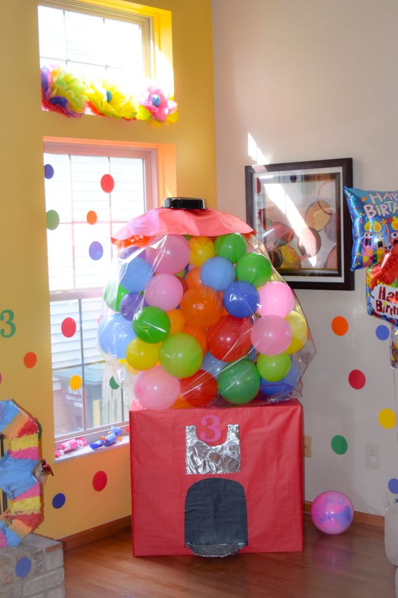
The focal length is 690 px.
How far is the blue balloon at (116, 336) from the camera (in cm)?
282.8
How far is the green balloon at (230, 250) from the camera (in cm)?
282.6
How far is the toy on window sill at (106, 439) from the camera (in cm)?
332.4
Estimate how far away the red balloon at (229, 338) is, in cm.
275.2
